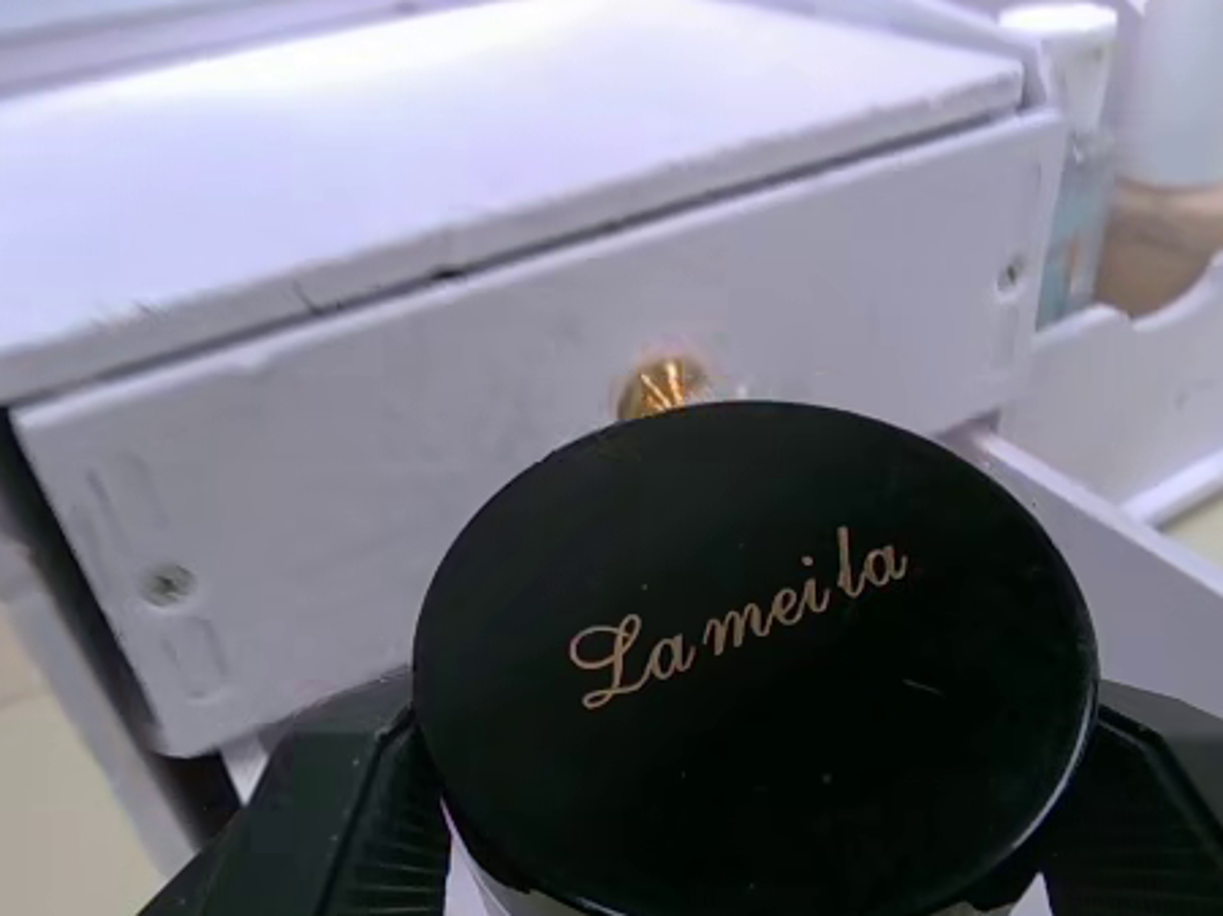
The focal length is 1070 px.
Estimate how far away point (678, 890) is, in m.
0.072
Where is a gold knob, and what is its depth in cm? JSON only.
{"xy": [675, 381], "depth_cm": 14.4}
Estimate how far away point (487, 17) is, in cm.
20.8
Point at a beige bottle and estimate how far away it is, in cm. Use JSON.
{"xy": [1180, 199], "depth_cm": 23.3}
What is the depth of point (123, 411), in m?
0.107
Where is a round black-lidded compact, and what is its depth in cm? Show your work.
Pixel: (754, 661)
Edges: (459, 831), (1088, 621)
Apparent span = √((1088 - 459)² + (831 - 621)²) = 663 px
Physical span ≈ 5.0 cm
Depth = focal length · physical span / apparent span = 1070 · 5.0 / 663 = 8.1 cm
